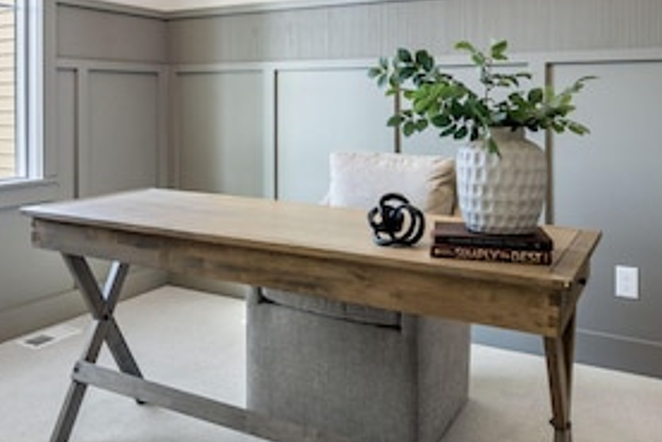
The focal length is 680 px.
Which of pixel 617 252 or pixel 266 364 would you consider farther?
pixel 617 252

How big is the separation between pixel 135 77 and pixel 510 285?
2.88m

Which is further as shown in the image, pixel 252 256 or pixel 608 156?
pixel 608 156

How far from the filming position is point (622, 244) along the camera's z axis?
3054 mm

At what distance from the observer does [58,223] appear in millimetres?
2041

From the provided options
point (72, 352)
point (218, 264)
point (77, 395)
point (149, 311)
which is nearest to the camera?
point (218, 264)

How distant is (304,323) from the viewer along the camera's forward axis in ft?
7.50

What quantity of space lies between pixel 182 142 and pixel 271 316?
1.97 meters

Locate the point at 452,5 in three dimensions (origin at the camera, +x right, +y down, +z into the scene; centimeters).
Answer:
(56, -102, 318)

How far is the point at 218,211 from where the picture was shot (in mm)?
2105

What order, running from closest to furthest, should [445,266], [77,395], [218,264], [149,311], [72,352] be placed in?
[445,266], [218,264], [77,395], [72,352], [149,311]

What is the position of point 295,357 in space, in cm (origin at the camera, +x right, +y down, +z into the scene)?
(-14, 43, 233)

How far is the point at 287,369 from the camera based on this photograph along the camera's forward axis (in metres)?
2.35

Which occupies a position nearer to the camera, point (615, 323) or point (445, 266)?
point (445, 266)

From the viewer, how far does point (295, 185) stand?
12.0ft

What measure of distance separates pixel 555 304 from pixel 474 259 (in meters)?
0.19

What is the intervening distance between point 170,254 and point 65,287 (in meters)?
1.80

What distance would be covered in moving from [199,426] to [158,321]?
3.73 ft

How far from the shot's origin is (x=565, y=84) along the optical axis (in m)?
3.03

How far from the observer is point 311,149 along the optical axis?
3582 mm

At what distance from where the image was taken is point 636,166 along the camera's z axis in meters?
2.99

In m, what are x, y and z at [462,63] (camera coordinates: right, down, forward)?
(0.59, -0.74, 3.15)

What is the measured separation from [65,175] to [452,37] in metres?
2.03
